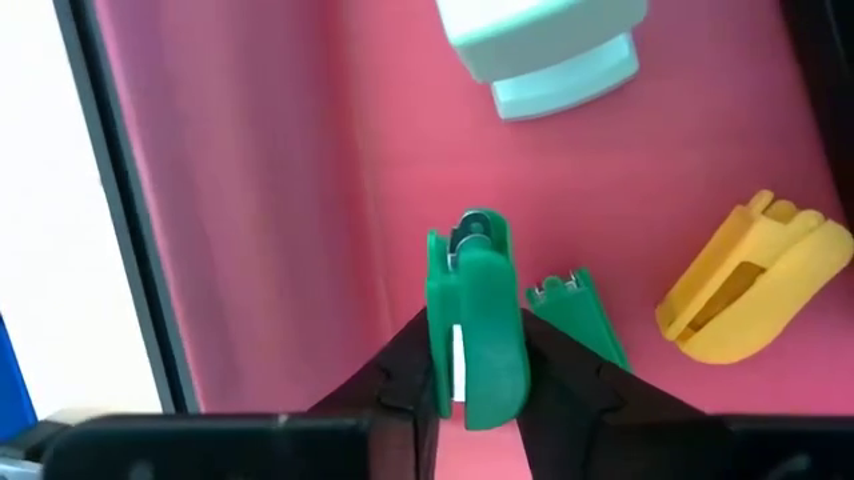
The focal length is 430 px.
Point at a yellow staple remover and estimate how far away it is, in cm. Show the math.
Pixel: (778, 248)
Edge pixels: (681, 349), (815, 210)
Apparent size = sqrt((815 - 681)**2 + (349 - 210)**2) = 193 px
Actual size ~ 3.8 cm
Depth = focal length * actual size / apparent size = 430 * 3.8 / 193 = 8.5 cm
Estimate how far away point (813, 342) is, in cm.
10.5
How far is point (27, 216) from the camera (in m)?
0.182
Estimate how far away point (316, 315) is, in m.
0.121
